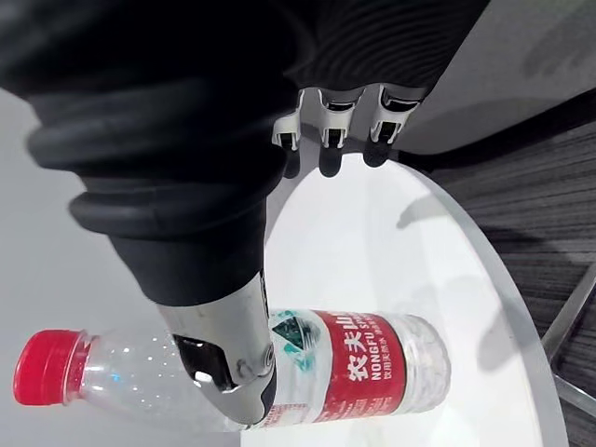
So how far away from us is pixel column 413, row 369 in this picture (metres)? Answer in JSON.
=> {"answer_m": 0.162}
Which is the closer of the two, pixel column 83, row 358 or pixel column 503, row 31? Answer in JSON.
=> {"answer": "pixel column 83, row 358"}
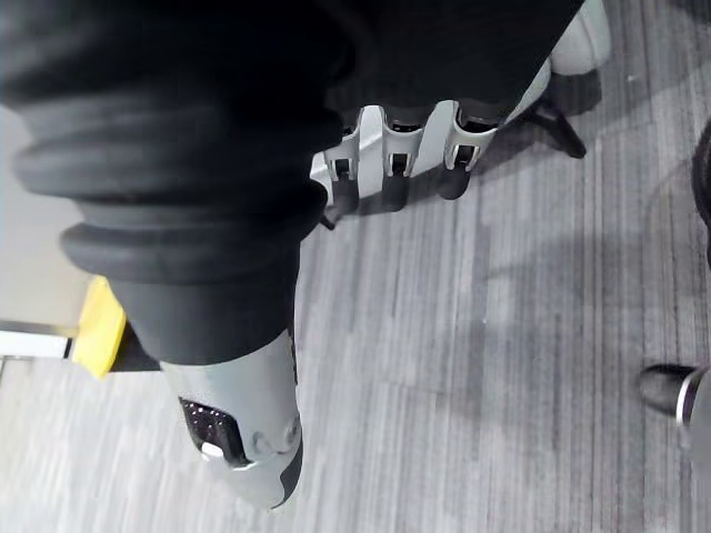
So how far away from us is pixel column 580, row 93 in this picture (metres)? Answer in JSON.
=> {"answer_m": 0.606}
Which is the closer of the two, pixel column 220, row 410 or pixel column 691, row 271? Answer in JSON.
=> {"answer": "pixel column 220, row 410"}
